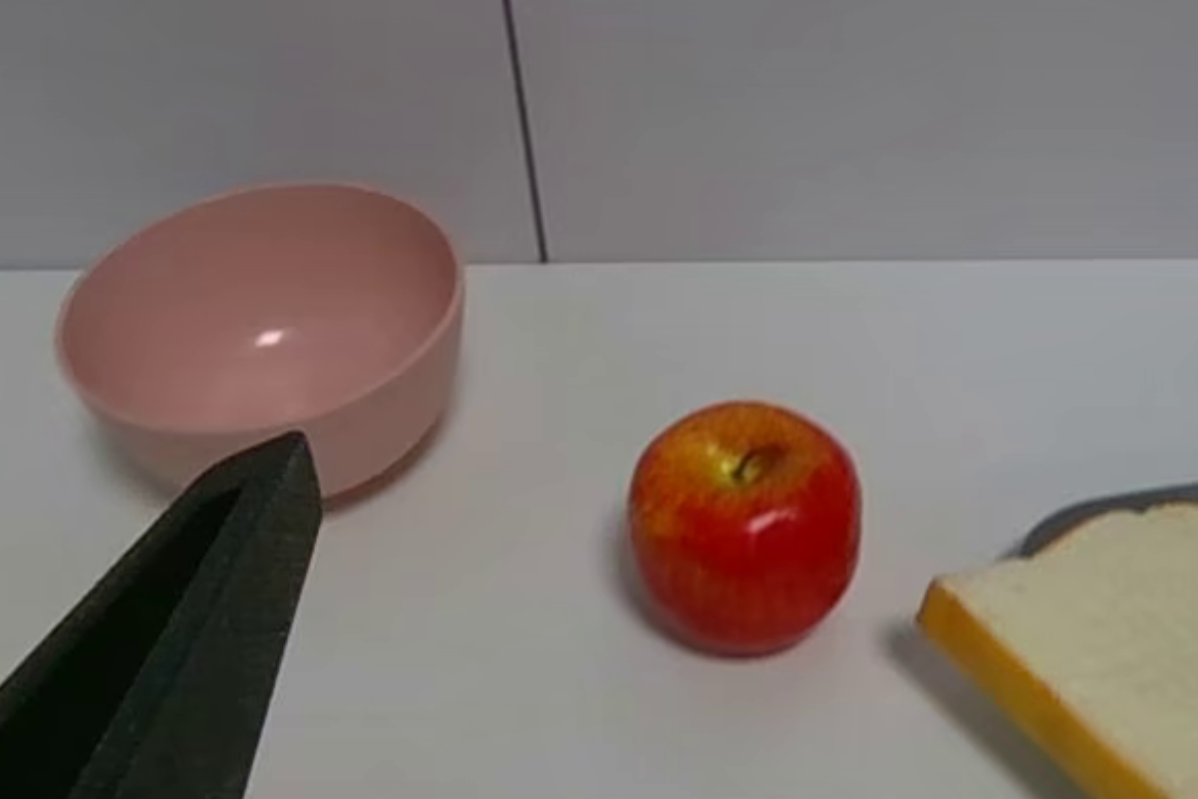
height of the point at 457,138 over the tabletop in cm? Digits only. 6.8
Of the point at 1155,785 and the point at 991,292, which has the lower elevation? point at 991,292
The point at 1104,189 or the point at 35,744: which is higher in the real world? point at 35,744
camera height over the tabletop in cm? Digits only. 37.1
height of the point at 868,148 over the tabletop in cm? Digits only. 6.0
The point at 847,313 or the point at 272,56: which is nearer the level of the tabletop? point at 847,313
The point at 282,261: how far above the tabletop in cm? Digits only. 3.7
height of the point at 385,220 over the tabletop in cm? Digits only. 5.7
